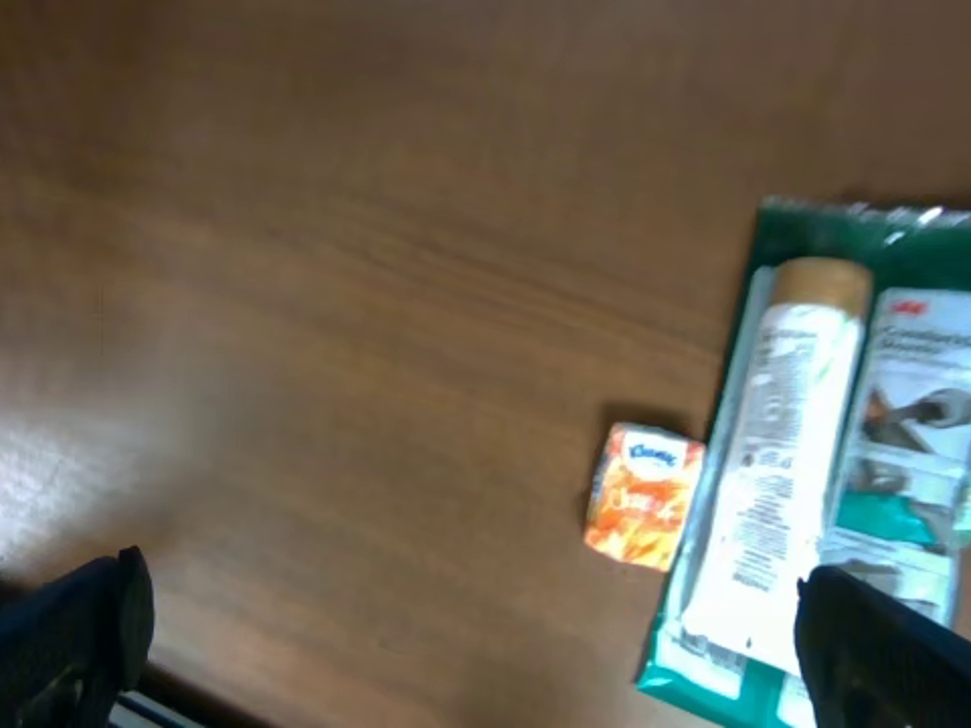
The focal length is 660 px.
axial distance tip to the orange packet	246 mm
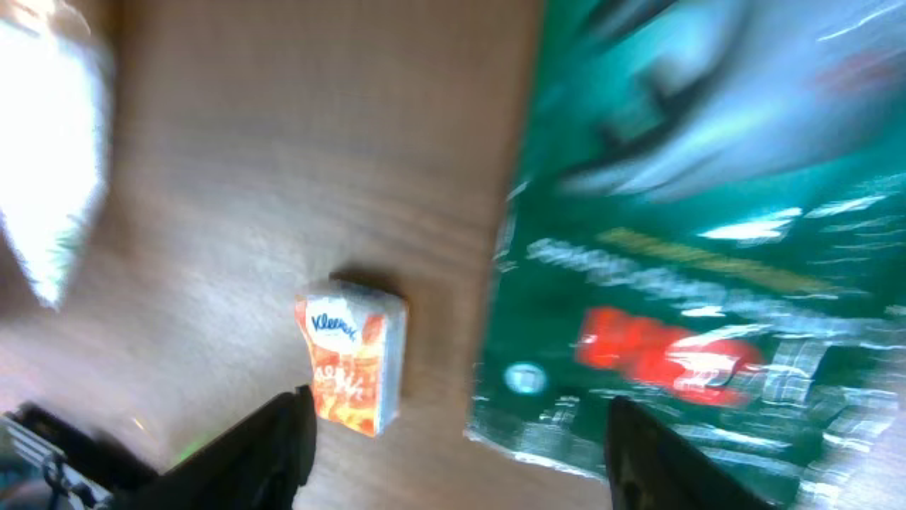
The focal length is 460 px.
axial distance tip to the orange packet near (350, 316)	125 mm
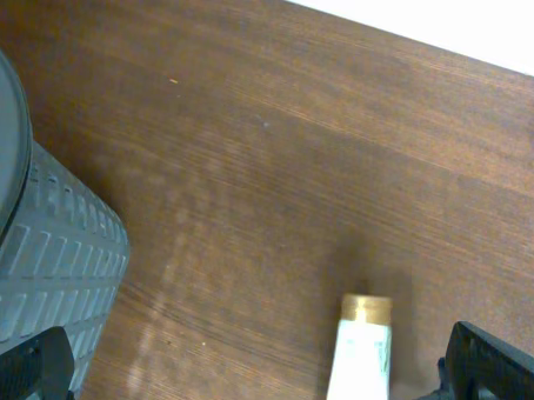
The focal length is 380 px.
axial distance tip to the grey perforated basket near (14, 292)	91 mm
